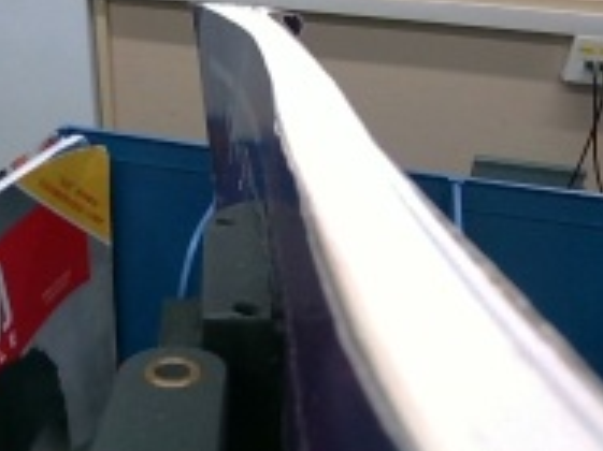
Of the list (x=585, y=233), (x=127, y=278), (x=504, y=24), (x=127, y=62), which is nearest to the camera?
(x=585, y=233)

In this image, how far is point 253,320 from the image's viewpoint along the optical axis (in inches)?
3.46

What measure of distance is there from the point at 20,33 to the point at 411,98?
82.1 centimetres

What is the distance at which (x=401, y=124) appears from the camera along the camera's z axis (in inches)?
55.82

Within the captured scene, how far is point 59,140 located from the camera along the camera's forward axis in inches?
11.06

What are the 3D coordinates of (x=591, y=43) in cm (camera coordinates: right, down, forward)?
(50.4, -32.0, 127.1)

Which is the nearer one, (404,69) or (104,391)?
(104,391)

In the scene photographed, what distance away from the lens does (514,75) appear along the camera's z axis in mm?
1336

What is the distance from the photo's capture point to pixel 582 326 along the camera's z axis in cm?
29.7

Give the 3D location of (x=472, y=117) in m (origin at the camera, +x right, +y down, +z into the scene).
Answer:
(0.326, -0.209, 1.389)

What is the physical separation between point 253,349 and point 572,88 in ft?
4.48

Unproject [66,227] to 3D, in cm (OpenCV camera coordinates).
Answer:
(-9.8, 0.1, 28.4)

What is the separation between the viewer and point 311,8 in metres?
1.31

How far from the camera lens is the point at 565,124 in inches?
53.87

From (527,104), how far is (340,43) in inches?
14.56

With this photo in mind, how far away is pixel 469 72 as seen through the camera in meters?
1.35

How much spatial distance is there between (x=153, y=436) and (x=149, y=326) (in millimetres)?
275

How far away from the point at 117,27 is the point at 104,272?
120.8 cm

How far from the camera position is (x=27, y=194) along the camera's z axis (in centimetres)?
25.7

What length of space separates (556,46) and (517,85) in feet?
0.30

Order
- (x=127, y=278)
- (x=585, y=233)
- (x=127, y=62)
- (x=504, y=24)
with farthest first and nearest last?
(x=127, y=62), (x=504, y=24), (x=127, y=278), (x=585, y=233)

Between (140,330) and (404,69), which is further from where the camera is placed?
(404,69)

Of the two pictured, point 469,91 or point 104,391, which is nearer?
point 104,391
